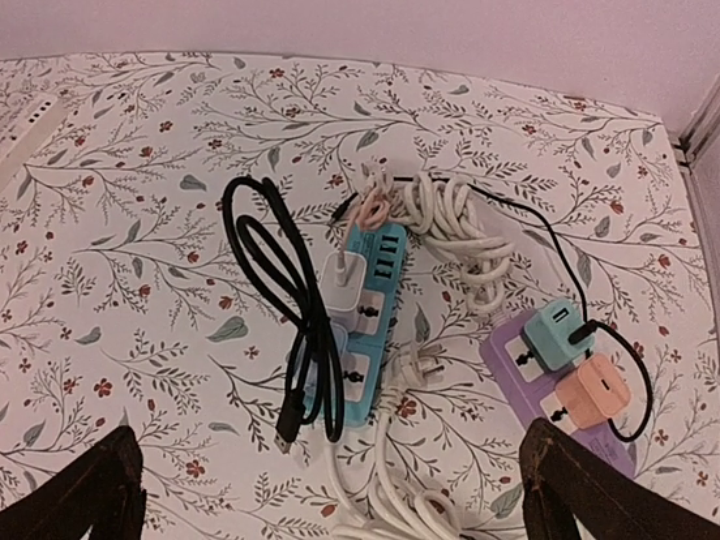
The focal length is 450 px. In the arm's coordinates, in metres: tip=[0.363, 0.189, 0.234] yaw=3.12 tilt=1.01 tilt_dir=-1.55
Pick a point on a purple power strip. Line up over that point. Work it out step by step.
Purple power strip: pixel (525, 395)
Spot straight below the gripper: (350, 472)
Error right in the image ≈ 0.124 m
Error up in the image ≈ 0.041 m
Image right, in the arm's axes = (cos(yaw), sin(yaw)) = (cos(3.12), sin(3.12)) = (-1.000, 0.022)
Image up, in the arm's axes = (-sin(yaw), cos(yaw)) = (-0.022, -1.000)
Move = error right * image right + error up * image up = 0.124 * (-1.000, 0.022) + 0.041 * (-0.022, -1.000) = (-0.125, -0.038) m
Goal = tip + move = (0.363, 0.189) + (-0.125, -0.038) = (0.238, 0.151) m
Length of the move = sqrt((-0.125)^2 + (-0.038)^2) = 0.131 m
Lined up to begin with (within 0.02 m)? 0.131 >= 0.02, so no
